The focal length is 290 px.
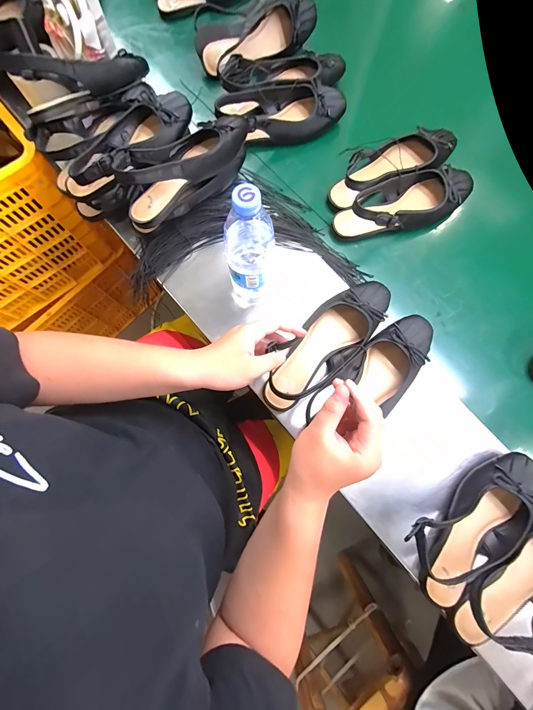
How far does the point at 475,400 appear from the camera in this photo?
0.502 meters

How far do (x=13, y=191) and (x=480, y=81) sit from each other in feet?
5.029

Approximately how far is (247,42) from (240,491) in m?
0.880

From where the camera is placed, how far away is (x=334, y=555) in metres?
1.195

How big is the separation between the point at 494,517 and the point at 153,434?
50.4 centimetres

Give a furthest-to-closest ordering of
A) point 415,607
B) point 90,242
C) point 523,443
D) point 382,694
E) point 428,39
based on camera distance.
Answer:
point 415,607
point 428,39
point 90,242
point 382,694
point 523,443

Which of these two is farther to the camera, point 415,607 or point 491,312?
point 415,607

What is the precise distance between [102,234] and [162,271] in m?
0.529

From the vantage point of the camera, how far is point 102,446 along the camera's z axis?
12.24 inches

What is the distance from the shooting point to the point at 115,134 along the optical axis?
0.494 meters

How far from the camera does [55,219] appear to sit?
714 mm

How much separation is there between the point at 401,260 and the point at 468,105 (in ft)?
3.287

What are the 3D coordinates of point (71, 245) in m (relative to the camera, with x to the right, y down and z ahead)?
(-0.534, -0.300, 0.798)

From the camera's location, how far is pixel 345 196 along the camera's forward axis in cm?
56.0

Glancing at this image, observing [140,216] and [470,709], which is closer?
[140,216]

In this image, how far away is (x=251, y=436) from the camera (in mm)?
584

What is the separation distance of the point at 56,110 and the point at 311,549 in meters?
0.772

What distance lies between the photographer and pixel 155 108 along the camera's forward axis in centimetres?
46.9

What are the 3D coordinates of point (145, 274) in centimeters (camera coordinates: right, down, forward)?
(-20.6, -13.7, 49.7)

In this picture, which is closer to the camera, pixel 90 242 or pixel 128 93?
pixel 128 93

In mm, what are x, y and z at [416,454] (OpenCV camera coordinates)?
(264, 174, 511)

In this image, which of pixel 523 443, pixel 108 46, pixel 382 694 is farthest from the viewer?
pixel 382 694

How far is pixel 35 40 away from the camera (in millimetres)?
506
